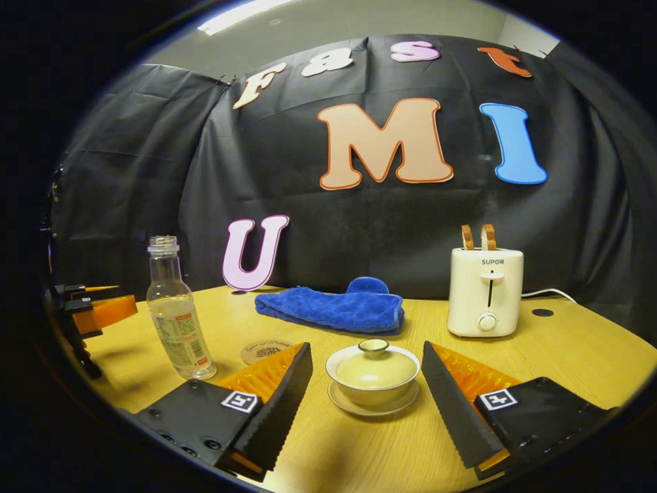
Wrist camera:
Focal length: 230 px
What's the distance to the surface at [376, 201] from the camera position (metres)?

0.596

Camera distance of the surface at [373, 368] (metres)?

0.159

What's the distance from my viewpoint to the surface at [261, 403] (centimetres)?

6.7

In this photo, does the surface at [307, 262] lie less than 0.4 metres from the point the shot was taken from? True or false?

false

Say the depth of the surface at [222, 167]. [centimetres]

84.7

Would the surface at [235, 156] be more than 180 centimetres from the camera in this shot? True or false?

false

